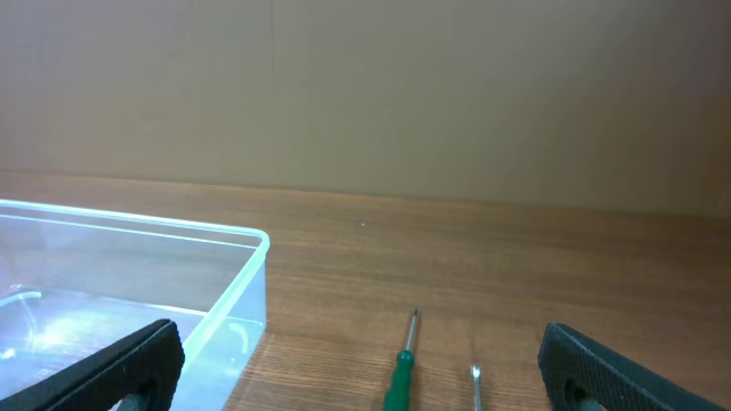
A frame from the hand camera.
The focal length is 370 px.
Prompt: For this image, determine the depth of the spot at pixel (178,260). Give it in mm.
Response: 342 mm

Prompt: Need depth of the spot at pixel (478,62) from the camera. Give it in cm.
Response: 53.2 cm

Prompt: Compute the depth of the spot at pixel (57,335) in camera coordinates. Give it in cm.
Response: 33.5 cm

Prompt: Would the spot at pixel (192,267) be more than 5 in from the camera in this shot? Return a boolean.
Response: true

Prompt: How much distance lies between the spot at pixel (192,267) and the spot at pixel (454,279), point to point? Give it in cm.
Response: 28.0 cm

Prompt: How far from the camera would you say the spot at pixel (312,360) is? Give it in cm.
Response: 31.9 cm

